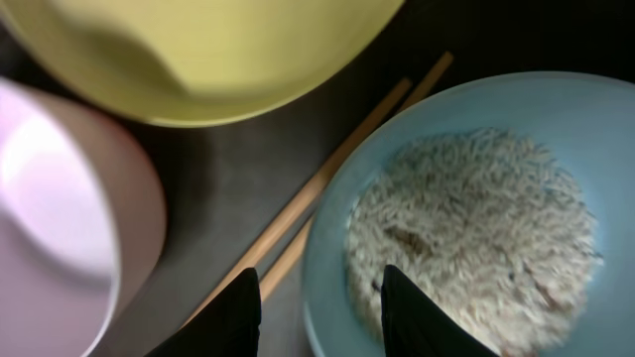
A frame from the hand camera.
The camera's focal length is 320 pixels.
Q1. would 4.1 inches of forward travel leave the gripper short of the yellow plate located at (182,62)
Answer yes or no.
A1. No

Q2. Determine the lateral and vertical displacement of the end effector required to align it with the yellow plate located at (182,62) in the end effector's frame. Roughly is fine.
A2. Move the gripper 0.06 metres left and 0.06 metres up.

